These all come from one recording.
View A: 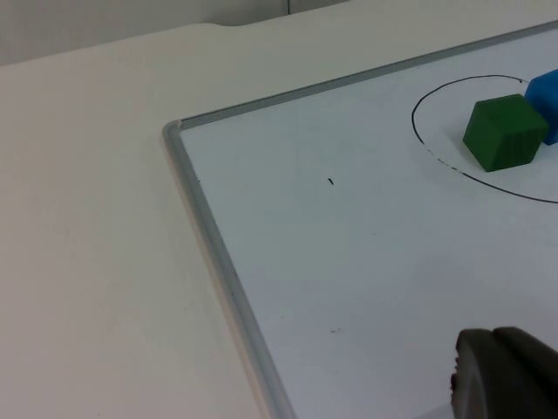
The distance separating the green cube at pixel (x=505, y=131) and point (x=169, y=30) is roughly 46.2 centimetres.
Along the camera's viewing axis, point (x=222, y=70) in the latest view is 66.0 centimetres out.
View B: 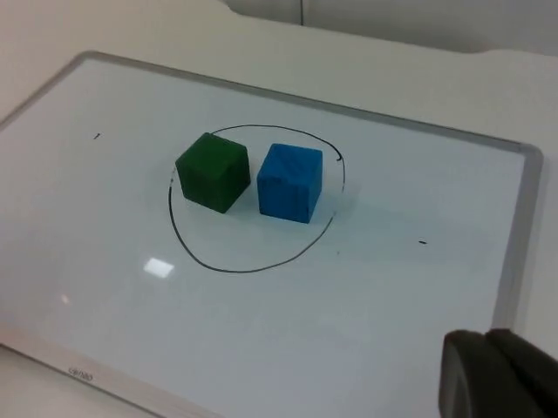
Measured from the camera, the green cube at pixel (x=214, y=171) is 48.4 centimetres away.
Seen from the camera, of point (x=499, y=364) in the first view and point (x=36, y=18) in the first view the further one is point (x=36, y=18) in the first view.
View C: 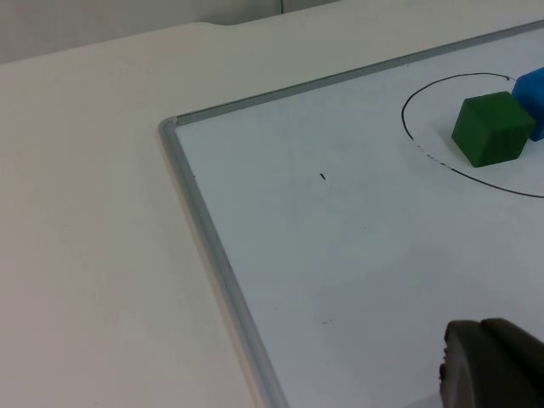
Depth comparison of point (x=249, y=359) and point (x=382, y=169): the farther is point (x=382, y=169).
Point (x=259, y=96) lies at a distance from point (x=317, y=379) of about 34.9 centimetres.
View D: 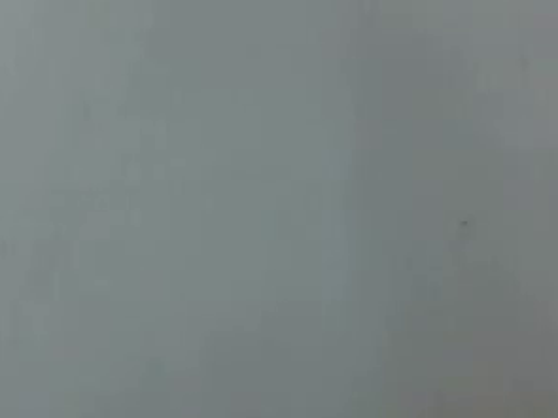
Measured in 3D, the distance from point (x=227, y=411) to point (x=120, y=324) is 1.7 centimetres.
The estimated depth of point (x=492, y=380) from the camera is 15.2 centimetres.
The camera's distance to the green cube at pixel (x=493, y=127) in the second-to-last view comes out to 49.3 centimetres.
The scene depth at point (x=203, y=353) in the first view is 40.9 centimetres.
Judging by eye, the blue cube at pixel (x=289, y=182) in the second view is 46.8 centimetres from the camera.
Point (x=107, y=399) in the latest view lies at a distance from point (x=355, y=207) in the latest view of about 4.2 centimetres.
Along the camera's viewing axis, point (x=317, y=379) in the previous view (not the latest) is 38.7 centimetres out.
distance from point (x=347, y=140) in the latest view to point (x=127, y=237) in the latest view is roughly 3.3 centimetres
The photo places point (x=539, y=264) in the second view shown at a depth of 46.7 centimetres.
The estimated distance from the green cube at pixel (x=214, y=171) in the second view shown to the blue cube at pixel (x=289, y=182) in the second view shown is 7.2 centimetres.
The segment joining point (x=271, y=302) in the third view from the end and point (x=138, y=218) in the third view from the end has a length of 16.6 centimetres.
